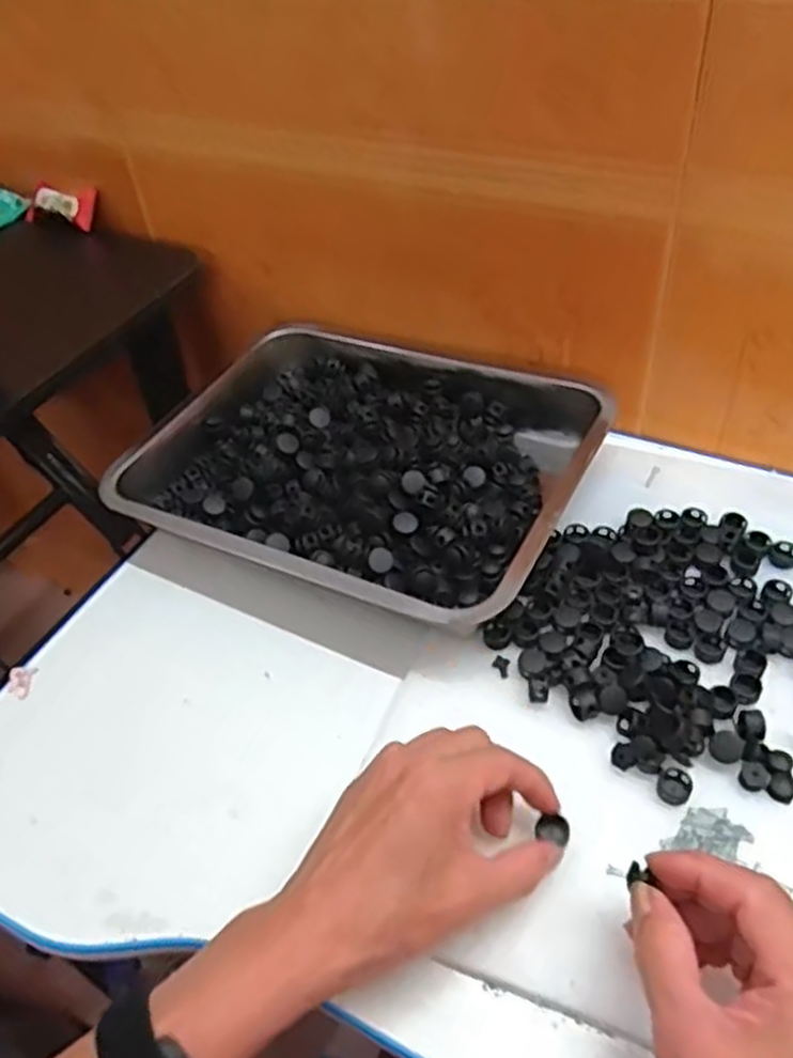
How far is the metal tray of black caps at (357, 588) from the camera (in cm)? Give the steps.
Endpoints: (122, 454), (522, 585)
Physical span ≈ 30.2 cm
Span in the image = √((522 − 122)² + (585 − 454)²) = 421 px
Focal length ≈ 830 px
Distance from the camera = focal length × physical span ÷ span in the image = 830 × 30.2 ÷ 421 = 59.5 cm
